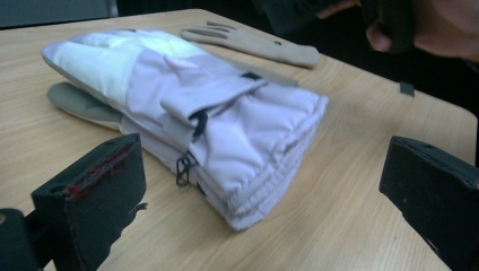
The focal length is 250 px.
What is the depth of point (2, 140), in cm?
20.3
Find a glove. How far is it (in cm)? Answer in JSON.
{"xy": [218, 34], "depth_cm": 43.8}
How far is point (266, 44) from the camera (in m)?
0.431
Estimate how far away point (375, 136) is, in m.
0.278
